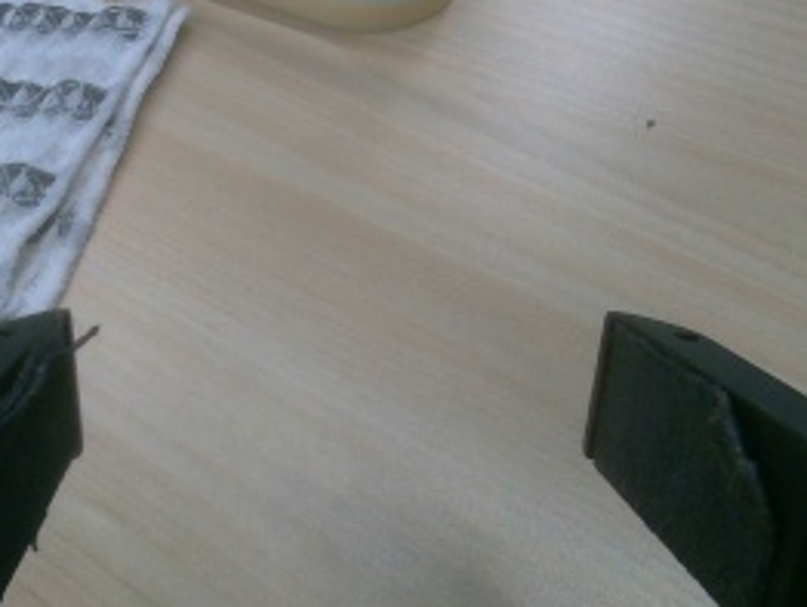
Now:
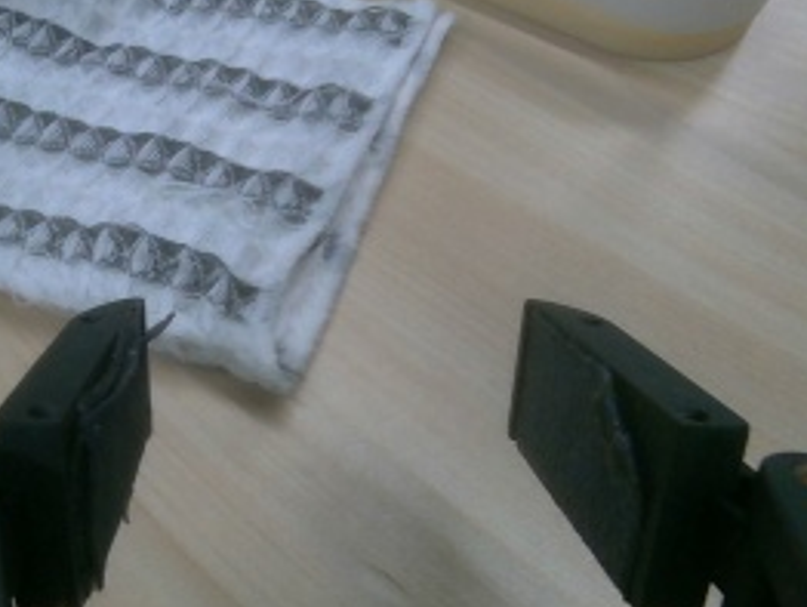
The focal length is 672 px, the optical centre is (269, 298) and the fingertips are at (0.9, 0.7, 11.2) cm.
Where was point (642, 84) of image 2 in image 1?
[361, 54]
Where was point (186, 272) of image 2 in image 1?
out of view
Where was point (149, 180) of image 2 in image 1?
out of view
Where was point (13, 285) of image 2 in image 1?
out of view
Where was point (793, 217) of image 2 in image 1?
[487, 155]
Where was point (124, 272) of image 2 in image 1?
out of view
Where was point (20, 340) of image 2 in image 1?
out of view
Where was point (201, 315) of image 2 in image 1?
out of view
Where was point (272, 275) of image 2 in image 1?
[3, 256]
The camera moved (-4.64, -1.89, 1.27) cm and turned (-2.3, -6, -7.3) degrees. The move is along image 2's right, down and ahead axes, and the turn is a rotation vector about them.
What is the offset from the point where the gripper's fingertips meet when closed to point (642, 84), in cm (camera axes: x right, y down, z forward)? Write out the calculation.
Same point in image 1: (361, 54)
Lens distortion: small
With the camera's turn undone = (361, 54) rotated by (2.3, 6, 7.3) degrees = (469, 36)
Parallax in x = 469 − 642 = -173 px
Pixels from centre = 469 − 269 = 200 px
Depth = (focal length × move right − pixels from centre × move ahead) ÷ parallax = (672 × (-4.64) − 200 × 1.27) ÷ (-173) = (-3118.08 − 254) ÷ (-173) = -3372.08 ÷ (-173) = 19.5 cm
Right of the camera = (x − centre x) × depth ÷ focal length = (642 − 269) × 19.5 ÷ 672 = 10.8 cm
Down from the camera = (y − centre y) × depth ÷ focal length = (84 − 298) × 19.5 ÷ 672 = -6.2 cm
From the fingertips = (right, down, depth) − fingertips = (10.8, -6.2, 19.5) − (0.9, 0.7, 11.2) = (9.9, -6.9, 8.3) cm
Between the fingers? no
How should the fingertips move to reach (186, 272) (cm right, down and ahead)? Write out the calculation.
Same point in image 1: out of view, so can't triangulate
Depth by eye ≈ 15.5 cm
Right of the camera = (x − centre x) × depth ÷ focal length = (186 − 269) × 15.5 ÷ 672 = -1.9 cm
Down from the camera = (y − centre y) × depth ÷ focal length = (272 − 298) × 15.5 ÷ 672 = -0.6 cm
From the fingertips = (right, down, depth) − fingertips = (-1.9, -0.6, 15.5) − (0.9, 0.7, 11.2) = (-2.8, -1.3, 4.3) cm
Between the fingers? no
